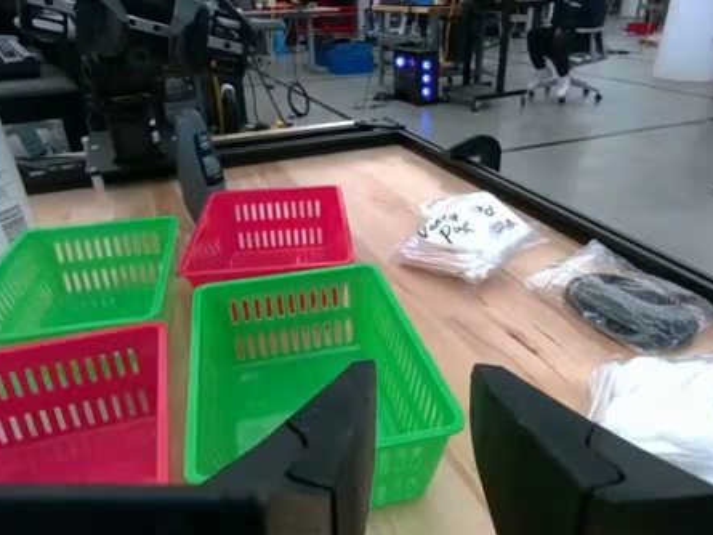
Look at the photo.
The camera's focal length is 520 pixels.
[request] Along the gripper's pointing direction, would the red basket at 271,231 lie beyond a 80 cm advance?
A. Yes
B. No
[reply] B
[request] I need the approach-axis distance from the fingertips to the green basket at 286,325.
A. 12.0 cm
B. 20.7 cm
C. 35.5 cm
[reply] B
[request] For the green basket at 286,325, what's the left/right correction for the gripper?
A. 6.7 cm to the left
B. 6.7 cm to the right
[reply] A
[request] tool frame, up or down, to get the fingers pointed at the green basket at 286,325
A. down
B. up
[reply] A
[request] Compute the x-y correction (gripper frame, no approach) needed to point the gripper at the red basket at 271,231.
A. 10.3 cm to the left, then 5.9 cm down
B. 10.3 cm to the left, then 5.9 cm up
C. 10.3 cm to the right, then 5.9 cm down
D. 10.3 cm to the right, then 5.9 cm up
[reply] A
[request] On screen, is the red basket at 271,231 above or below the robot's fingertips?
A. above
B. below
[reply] A
